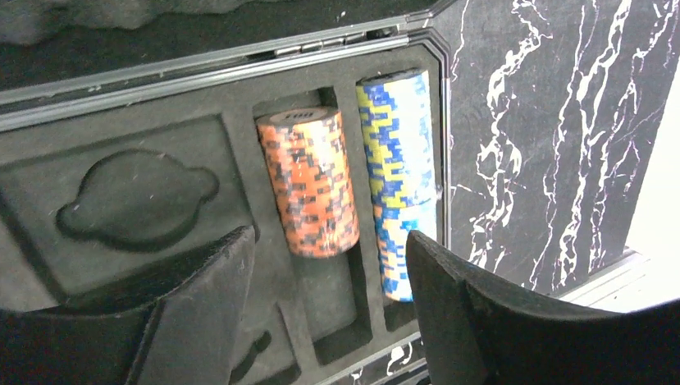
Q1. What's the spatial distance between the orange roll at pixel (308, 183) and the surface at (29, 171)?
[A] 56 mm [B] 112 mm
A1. [B] 112 mm

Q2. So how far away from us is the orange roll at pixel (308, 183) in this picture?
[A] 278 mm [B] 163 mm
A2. [B] 163 mm

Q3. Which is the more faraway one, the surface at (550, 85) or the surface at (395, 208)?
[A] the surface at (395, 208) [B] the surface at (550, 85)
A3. [B] the surface at (550, 85)

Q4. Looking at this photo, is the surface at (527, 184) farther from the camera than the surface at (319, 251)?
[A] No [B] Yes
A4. [B] Yes

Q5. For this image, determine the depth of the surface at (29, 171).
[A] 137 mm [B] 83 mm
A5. [A] 137 mm

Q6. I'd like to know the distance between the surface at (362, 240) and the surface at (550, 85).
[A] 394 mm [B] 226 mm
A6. [B] 226 mm

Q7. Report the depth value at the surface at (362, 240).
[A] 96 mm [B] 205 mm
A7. [B] 205 mm

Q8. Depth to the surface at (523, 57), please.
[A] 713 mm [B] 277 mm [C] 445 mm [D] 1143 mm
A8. [B] 277 mm

